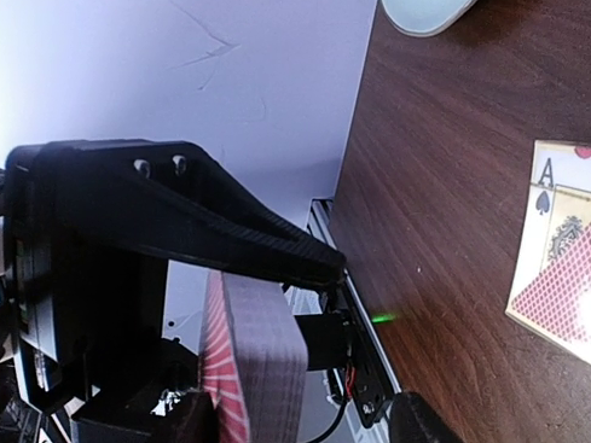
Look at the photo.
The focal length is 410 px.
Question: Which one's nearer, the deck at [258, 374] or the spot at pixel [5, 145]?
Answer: the deck at [258, 374]

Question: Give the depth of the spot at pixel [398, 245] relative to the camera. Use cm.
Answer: roughly 35.5 cm

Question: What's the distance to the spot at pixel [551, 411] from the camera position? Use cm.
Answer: roughly 17.6 cm

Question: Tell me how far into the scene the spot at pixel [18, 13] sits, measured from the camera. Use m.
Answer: roughly 0.357 m

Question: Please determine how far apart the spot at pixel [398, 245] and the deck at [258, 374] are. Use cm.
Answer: roughly 29.7 cm

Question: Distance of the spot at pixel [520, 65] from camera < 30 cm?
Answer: yep

